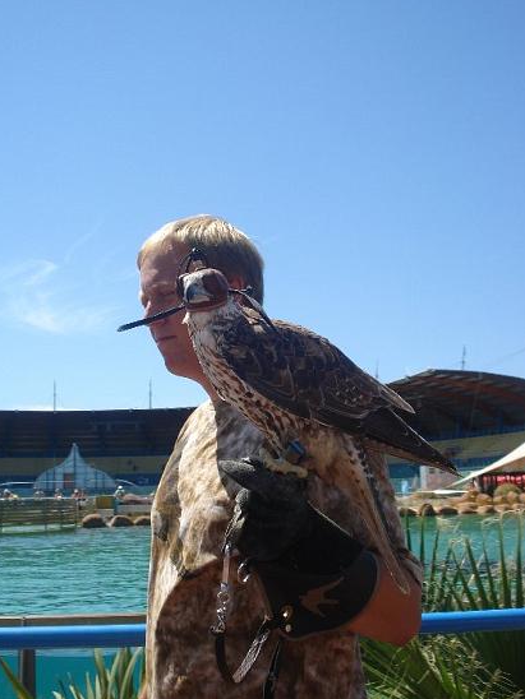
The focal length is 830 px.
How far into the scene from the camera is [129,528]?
34.2m

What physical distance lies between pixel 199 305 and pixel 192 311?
26 millimetres

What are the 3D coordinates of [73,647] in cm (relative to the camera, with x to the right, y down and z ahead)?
(-49, 77, 212)

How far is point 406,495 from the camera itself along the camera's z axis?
38391 mm

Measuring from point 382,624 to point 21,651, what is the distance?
146cm

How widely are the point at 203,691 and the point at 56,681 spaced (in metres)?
1.40

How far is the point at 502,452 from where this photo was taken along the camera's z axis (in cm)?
5242

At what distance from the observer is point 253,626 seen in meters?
1.36

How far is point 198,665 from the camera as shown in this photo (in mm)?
1358

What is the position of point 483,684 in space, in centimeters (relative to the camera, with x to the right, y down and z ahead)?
(73, 110, 272)

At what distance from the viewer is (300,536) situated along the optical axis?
1.24 m

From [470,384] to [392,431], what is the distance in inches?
1695

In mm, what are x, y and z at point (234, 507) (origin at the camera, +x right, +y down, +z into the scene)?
(-47, 265, 1389)

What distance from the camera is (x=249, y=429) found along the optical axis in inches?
60.0

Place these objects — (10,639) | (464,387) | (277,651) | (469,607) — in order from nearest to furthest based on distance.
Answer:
(277,651) < (10,639) < (469,607) < (464,387)

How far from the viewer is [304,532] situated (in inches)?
48.8

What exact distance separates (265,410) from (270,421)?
0.08 ft

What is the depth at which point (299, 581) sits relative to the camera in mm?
1250

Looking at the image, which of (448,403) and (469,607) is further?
(448,403)

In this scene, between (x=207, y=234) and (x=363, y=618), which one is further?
(x=207, y=234)

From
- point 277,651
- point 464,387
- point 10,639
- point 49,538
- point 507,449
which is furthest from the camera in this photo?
point 507,449

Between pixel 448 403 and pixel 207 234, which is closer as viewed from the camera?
pixel 207 234

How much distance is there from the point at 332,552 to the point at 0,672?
169 cm
